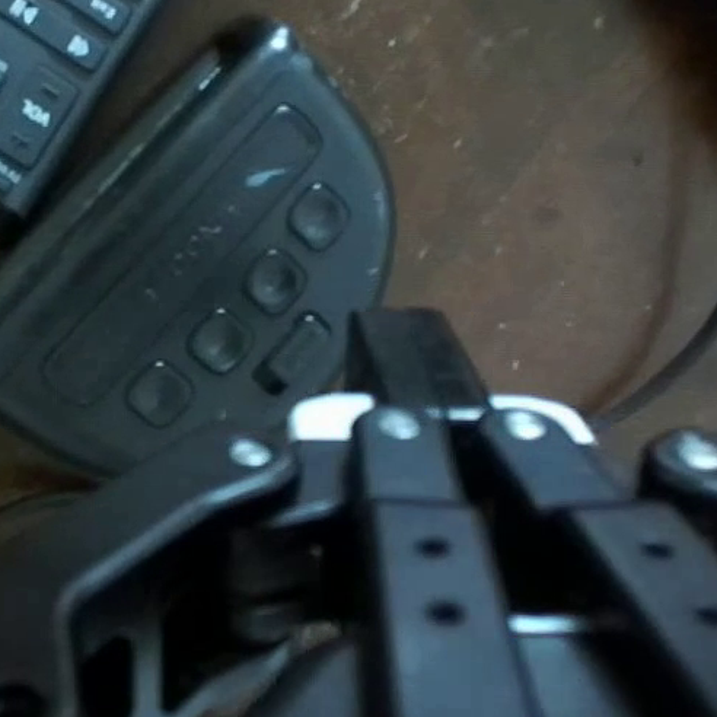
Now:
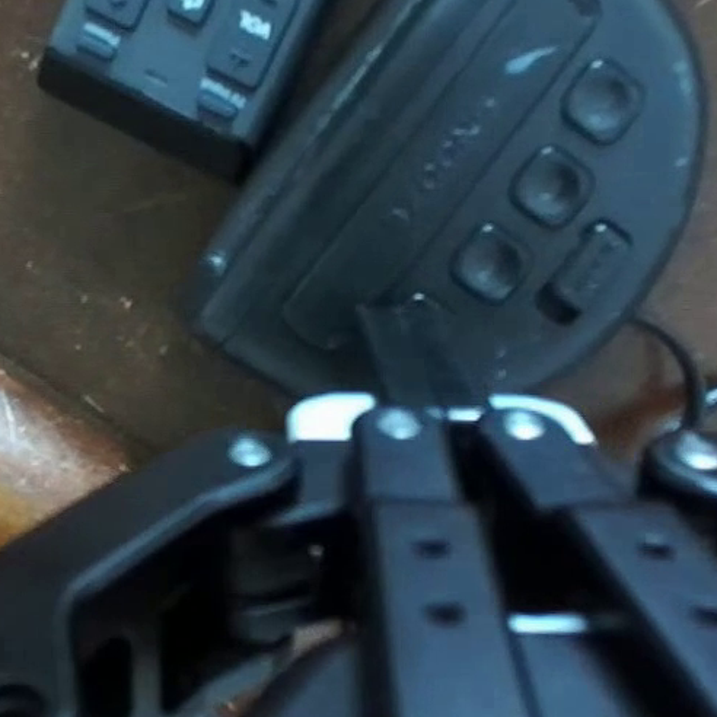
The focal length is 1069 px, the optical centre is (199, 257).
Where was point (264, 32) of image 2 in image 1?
[43, 121]
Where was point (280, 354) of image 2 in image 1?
[34, 406]
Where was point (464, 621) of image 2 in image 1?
on the gripper
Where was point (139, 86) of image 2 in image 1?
out of view
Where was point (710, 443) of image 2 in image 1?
on the gripper
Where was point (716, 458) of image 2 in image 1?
on the gripper
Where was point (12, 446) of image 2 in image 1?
out of view
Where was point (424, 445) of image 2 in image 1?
on the gripper
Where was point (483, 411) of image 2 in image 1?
on the gripper
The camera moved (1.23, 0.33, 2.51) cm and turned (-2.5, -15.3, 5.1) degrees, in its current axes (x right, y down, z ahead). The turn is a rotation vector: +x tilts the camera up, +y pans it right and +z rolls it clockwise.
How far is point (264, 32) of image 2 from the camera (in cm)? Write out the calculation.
Match in image 1: (43, 121)
Lens distortion: small
With the camera's turn undone = (43, 121) rotated by (2.5, 15.3, -5.1) degrees = (316, 76)
Disparity in x = 316 - 264 = 52 px
Pixels from centre = 316 - 199 = 117 px
Depth = (focal length · move right - pixels from centre · move ahead) / disparity = (1069 · 1.23 - 117 · 2.51) / 52 = (1314.87 - 293.67) / 52 = 1021.2 / 52 = 19.6 cm
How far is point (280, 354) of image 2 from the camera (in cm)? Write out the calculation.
Match in image 1: (34, 406)
Lens distortion: small
With the camera's turn undone = (34, 406) rotated by (2.5, 15.3, -5.1) degrees = (333, 359)
Disparity in x = 333 - 280 = 53 px
Pixels from centre = 333 - 199 = 134 px
Depth = (focal length · move right - pixels from centre · move ahead) / disparity = (1069 · 1.23 - 134 · 2.51) / 53 = (1314.87 - 336.34) / 53 = 978.53 / 53 = 18.5 cm
